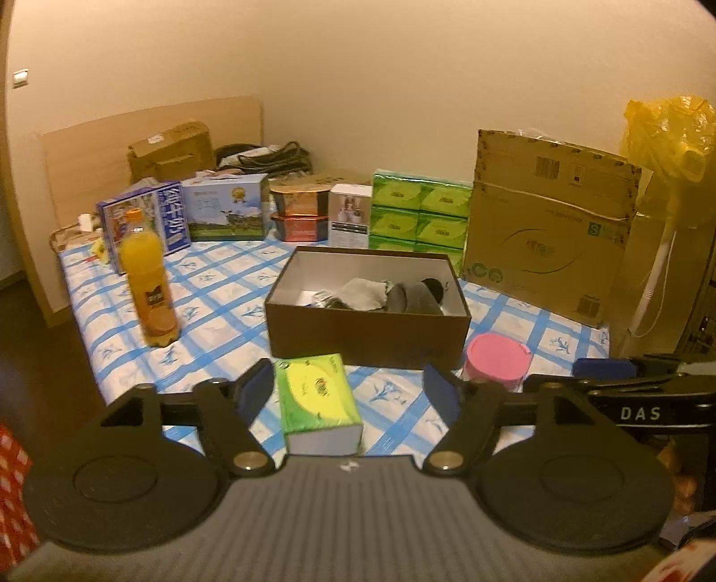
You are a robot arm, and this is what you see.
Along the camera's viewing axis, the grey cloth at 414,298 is 607 mm out.
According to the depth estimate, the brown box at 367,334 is 543 mm from the camera.
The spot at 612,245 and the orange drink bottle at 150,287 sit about 954 mm from each other.
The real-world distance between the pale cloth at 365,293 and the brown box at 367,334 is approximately 142 mm.
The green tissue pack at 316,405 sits 400 mm from the camera.
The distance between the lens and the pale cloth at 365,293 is 671 mm.
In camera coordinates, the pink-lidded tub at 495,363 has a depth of 398 mm.
